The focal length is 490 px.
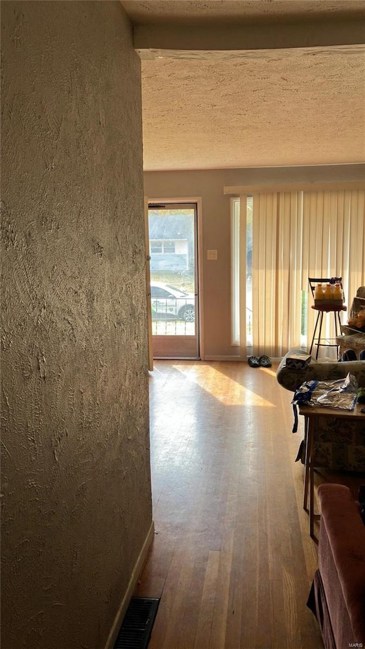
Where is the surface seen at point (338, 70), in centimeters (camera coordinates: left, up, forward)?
(-86, 139, 268)

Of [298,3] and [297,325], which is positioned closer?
[298,3]

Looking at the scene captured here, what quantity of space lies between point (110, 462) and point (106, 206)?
37.3 inches

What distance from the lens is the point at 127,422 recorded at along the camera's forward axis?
2078 millimetres

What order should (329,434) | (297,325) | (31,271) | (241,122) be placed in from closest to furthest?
1. (31,271)
2. (329,434)
3. (241,122)
4. (297,325)

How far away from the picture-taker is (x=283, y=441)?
3.86 metres

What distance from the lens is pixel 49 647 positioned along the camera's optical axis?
128cm

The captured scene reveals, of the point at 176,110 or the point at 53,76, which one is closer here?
the point at 53,76

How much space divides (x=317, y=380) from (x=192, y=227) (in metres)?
3.85

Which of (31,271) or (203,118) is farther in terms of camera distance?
(203,118)

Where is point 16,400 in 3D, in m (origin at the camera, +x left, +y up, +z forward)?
(0.37, -0.17, 1.08)

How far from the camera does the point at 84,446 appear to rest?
154 centimetres

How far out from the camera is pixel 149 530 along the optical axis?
2.50 meters

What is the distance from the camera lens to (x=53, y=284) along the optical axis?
1.28 metres

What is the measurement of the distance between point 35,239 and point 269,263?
5.49 m

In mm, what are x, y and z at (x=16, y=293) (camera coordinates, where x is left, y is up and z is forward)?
(367, 67, 1079)

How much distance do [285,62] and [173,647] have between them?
9.01ft

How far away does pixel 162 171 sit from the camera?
21.1ft

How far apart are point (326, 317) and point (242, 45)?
4668 millimetres

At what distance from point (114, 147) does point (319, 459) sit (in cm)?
234

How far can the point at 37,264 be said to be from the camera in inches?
46.8

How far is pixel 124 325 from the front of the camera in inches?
79.4

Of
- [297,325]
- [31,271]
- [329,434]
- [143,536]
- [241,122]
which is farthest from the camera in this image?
[297,325]
